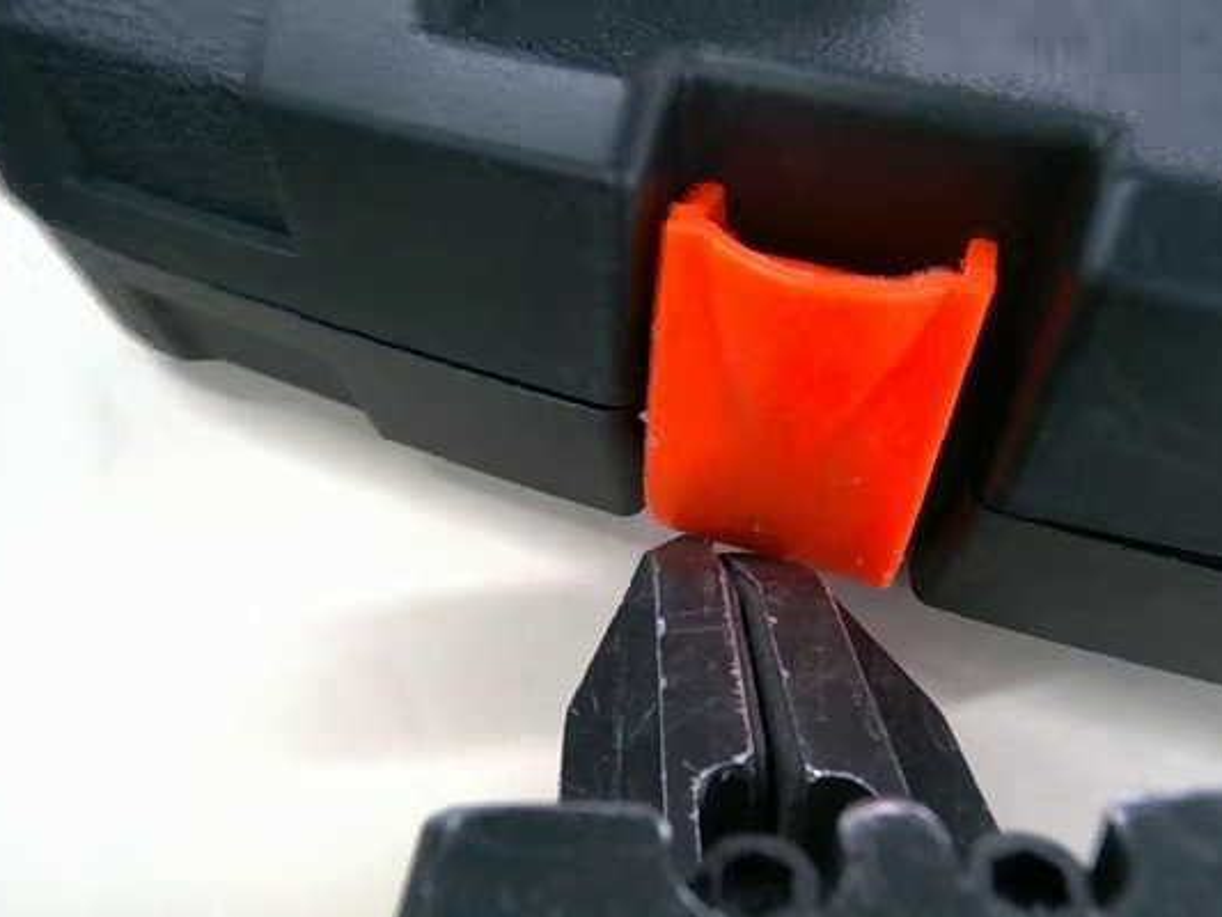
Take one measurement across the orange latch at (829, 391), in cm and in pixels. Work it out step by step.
Real size ≈ 2.7 cm
Opposite edges: (650, 355), (953, 417)
Size in pixels = √((953 - 650)² + (417 - 355)²) = 309 px
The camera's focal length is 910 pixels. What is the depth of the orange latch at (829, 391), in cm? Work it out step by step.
Depth = focal length × real size / size in pixels = 910 × 2.7 / 309 = 8.0 cm
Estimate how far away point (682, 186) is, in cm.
7.5
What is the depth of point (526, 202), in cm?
7.5
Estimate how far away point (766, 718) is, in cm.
6.7
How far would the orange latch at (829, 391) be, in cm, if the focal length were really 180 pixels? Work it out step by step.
Depth = focal length × real size / size in pixels = 180 × 2.7 / 309 = 1.6 cm
